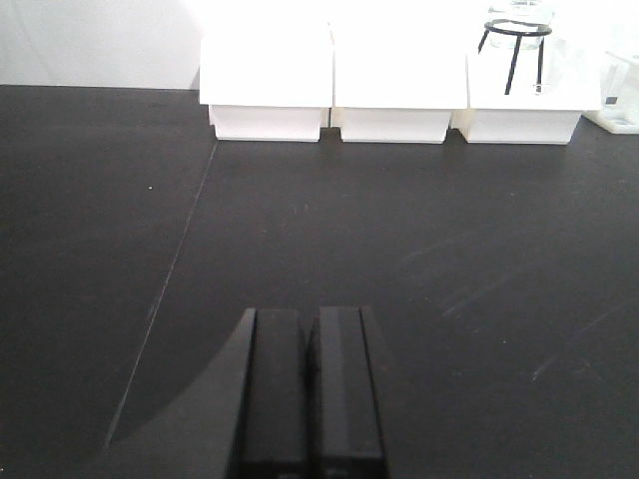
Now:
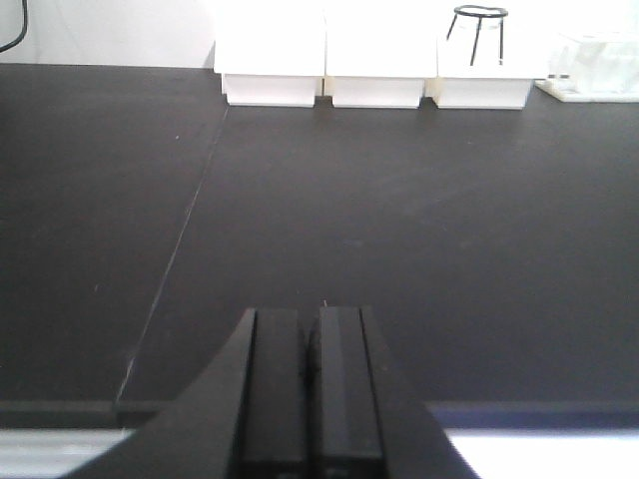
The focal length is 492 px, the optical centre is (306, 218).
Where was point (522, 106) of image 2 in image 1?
[567, 140]
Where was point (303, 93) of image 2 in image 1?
[305, 125]
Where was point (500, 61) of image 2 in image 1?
[538, 86]
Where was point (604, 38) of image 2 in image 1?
out of view
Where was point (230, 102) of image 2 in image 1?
[218, 136]
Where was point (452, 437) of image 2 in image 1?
out of view
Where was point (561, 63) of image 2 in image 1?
[607, 85]
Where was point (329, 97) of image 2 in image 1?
[338, 129]
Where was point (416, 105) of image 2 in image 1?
[441, 139]
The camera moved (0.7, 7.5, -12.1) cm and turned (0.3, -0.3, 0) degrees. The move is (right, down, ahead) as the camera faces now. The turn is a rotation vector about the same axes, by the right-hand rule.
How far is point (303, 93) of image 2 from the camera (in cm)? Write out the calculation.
Match in image 1: (305, 125)
Lens distortion: small
Without the rotation = (305, 125) rotated by (-0.3, 0.3, 0) degrees = (308, 128)
Shift in y = 128 − 93 = 35 px
Pixels from centre = 128 − 218 = -90 px
Depth = (focal length × move down − pixels from centre × move ahead) / shift = (492 × 7.5 − (-90) × (-12.1)) / 35 = (3690 − 1089) / 35 = 2601 / 35 = 74.3 cm
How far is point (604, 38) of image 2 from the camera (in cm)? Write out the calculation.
Match in image 1: out of view, so can't triangulate
Depth by eye ≈ 76.8 cm
